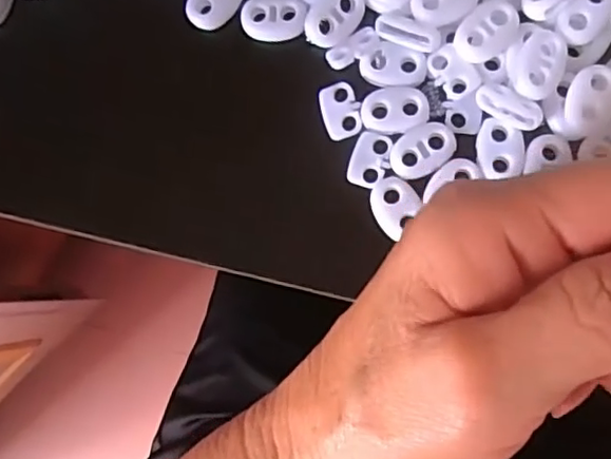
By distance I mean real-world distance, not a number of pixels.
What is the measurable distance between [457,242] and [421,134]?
0.081m

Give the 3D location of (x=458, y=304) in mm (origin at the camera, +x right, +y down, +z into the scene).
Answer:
(32, 16, 134)

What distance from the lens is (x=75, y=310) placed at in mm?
896

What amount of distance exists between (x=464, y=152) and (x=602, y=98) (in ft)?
0.148

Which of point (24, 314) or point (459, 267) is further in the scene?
point (24, 314)

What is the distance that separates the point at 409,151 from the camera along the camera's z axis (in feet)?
0.695

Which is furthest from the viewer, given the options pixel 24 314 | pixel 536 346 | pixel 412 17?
pixel 24 314

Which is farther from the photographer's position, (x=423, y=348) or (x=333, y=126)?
(x=333, y=126)

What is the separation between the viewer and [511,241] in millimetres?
135

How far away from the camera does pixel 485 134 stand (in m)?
0.209

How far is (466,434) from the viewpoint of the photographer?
126 millimetres

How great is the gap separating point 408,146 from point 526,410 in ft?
0.358

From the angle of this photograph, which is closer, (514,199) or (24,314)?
(514,199)

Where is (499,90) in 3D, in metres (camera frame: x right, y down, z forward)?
(0.064, -0.046, 0.208)

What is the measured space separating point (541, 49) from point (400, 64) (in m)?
0.045

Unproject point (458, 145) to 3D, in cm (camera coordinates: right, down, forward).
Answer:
(5.1, -2.8, 21.1)

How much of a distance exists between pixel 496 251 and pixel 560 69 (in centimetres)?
9.5

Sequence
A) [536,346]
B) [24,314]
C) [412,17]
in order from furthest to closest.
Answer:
[24,314], [412,17], [536,346]

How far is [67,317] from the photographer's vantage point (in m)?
0.881

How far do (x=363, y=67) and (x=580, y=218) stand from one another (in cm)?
10.4

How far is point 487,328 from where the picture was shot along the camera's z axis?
4.93 inches

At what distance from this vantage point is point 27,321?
0.804m

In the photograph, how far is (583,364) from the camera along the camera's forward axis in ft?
0.399
